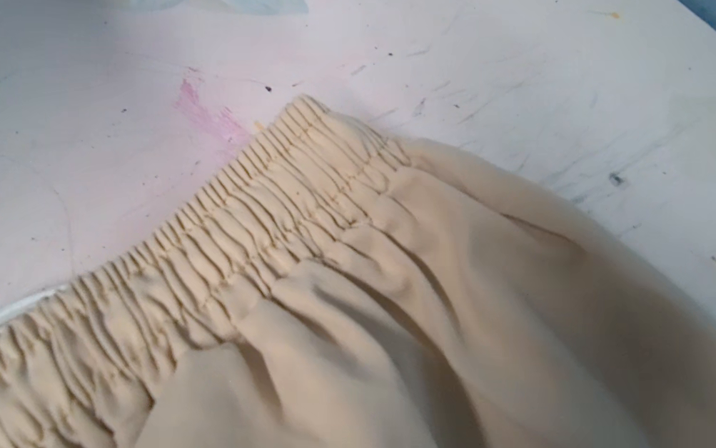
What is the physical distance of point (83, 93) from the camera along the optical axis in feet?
0.648

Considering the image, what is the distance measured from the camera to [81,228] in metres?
0.169

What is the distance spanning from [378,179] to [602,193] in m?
0.107

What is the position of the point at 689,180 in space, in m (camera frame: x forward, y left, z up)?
(0.236, -0.148, 0.018)

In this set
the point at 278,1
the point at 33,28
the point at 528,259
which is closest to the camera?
the point at 528,259

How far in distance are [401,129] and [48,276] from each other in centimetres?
15.2

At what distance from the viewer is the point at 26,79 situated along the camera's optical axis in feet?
0.642

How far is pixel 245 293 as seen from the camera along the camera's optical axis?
0.490ft

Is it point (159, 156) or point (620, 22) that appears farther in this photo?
point (620, 22)

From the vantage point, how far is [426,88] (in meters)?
0.235

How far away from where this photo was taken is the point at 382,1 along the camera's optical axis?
0.261 m

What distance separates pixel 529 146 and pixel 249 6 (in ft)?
0.493

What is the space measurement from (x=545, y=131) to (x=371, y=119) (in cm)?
8.2

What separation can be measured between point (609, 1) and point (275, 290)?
0.260 meters

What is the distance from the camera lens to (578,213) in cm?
18.5

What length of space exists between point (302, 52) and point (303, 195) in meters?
0.088

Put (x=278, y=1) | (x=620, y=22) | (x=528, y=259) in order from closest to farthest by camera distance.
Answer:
(x=528, y=259), (x=278, y=1), (x=620, y=22)

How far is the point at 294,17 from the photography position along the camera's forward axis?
0.797 feet

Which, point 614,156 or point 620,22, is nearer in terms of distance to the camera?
point 614,156

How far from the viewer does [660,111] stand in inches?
10.05

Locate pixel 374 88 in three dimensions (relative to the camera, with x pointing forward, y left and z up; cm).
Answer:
(22.9, -0.7, 5.9)

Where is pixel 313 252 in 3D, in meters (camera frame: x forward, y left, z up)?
(0.160, 0.016, -0.009)

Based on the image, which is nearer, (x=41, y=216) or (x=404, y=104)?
(x=41, y=216)
